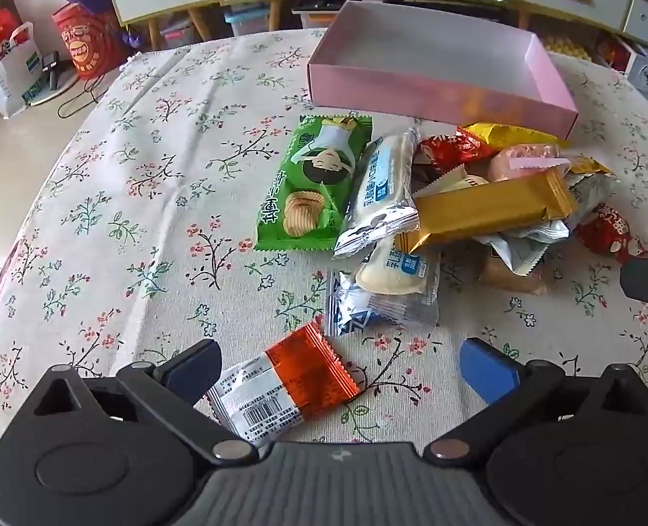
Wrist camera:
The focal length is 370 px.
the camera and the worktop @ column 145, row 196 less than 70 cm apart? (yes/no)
Yes
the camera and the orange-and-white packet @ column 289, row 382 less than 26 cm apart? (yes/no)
Yes
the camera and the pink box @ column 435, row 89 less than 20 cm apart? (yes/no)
No
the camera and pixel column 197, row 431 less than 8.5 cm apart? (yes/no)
Yes
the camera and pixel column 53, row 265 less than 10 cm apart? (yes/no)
No
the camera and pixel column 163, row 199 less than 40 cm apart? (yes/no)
Yes
